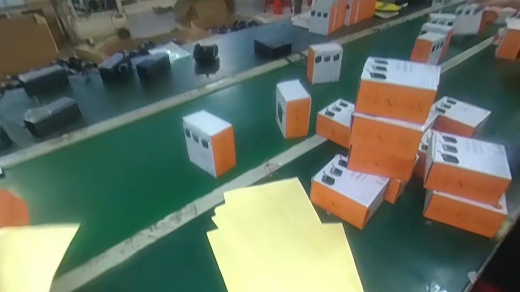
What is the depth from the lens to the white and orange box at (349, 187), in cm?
59.6
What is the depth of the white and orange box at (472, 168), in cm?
54.1
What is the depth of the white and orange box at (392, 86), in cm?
50.6
